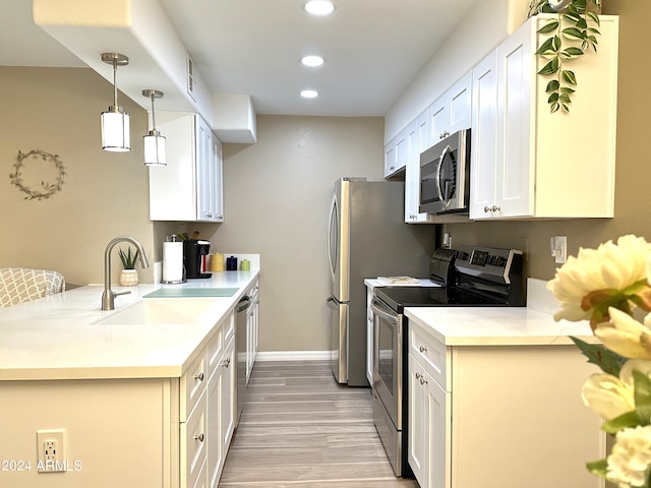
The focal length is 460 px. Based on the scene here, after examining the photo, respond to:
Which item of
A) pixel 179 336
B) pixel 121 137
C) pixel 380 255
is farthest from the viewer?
pixel 380 255

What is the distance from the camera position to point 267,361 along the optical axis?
14.9ft

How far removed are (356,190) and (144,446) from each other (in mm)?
2695

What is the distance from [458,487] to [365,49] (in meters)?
2.38

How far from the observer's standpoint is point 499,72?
6.57 feet

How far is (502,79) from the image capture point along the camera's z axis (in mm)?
1980

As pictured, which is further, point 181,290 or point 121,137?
point 181,290

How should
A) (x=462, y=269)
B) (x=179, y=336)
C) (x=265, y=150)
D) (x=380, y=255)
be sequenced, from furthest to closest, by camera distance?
(x=265, y=150)
(x=380, y=255)
(x=462, y=269)
(x=179, y=336)

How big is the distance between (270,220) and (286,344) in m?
1.24

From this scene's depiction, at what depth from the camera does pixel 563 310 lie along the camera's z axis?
0.58 meters

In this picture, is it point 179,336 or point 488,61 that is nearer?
point 179,336

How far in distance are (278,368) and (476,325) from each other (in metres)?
2.76

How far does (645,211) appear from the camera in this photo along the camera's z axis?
1.63 meters

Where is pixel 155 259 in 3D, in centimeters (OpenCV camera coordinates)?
(-120, 11, 327)

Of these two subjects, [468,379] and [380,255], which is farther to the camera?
[380,255]

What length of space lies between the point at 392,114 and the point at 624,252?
152 inches

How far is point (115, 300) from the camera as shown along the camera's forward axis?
2592 mm

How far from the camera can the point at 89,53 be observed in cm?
205

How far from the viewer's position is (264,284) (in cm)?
459

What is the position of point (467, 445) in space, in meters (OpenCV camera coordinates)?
(0.55, 0.78, 1.79)

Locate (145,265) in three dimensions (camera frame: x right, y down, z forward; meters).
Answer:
(-0.84, 0.10, 2.17)

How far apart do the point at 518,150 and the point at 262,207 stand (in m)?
3.03

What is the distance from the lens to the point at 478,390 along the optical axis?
1.80 m
